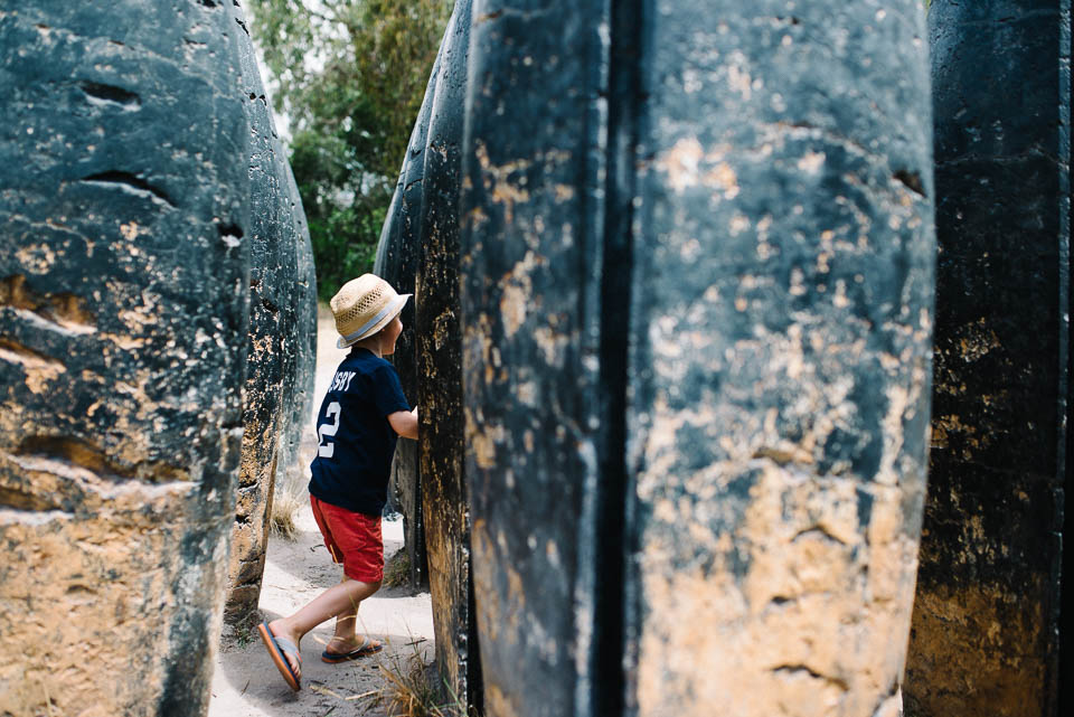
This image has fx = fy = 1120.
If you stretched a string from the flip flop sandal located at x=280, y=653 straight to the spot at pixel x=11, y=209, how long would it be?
Around 51.6 inches, point to point.
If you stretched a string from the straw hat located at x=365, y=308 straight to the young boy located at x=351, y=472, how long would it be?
Around 16.4 inches, point to point.
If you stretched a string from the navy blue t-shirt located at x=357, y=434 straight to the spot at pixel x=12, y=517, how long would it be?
Around 42.8 inches, point to point.
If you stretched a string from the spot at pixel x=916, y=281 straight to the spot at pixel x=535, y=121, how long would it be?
Around 24.2 inches, point to point.
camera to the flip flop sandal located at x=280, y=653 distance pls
Depth: 105.6 inches.
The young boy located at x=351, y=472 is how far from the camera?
The young boy located at x=351, y=472 sits about 111.5 inches away.
